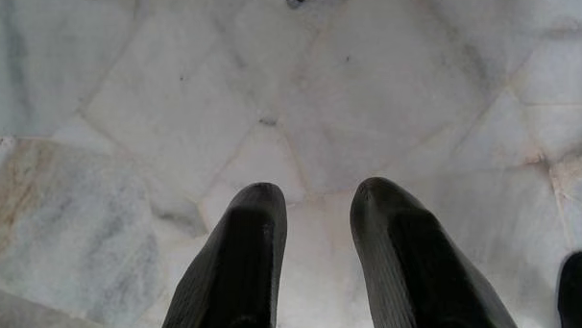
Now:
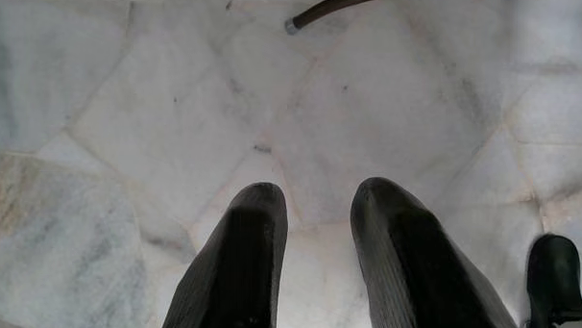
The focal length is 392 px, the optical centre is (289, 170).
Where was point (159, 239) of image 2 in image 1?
[170, 215]
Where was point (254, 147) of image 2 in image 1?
[260, 121]
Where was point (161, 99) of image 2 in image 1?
[169, 78]
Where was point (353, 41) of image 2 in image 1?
[355, 12]
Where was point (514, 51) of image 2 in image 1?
[517, 13]
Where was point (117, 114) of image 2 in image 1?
[127, 95]
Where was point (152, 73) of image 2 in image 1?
[159, 54]
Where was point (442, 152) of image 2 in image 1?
[447, 117]
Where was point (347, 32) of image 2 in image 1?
[348, 3]
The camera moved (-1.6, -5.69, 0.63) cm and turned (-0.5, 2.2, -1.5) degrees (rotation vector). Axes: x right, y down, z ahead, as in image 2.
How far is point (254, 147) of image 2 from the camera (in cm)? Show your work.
Same point in image 1: (260, 121)
Lens distortion: small
Without the rotation = (260, 121) rotated by (0.5, -2.2, 1.5) degrees = (246, 116)
Disparity in y = 116 - 147 = -31 px
Pixels from centre = 116 - 170 = -54 px
Depth = (focal length * move down - pixels from centre * move ahead) / disparity = (392 * (-5.69) - (-54) * 0.63) / (-31) = (-2230.48 - (-34.02)) / (-31) = -2196.46 / (-31) = 70.9 cm
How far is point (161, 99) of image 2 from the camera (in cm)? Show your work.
Same point in image 1: (169, 78)
Lens distortion: small
Without the rotation = (169, 78) rotated by (0.5, -2.2, 1.5) degrees = (155, 70)
Disparity in y = 70 - 99 = -29 px
Pixels from centre = 70 - 170 = -100 px
Depth = (focal length * move down - pixels from centre * move ahead) / disparity = (392 * (-5.69) - (-100) * 0.63) / (-29) = (-2230.48 - (-63)) / (-29) = -2167.48 / (-29) = 74.7 cm
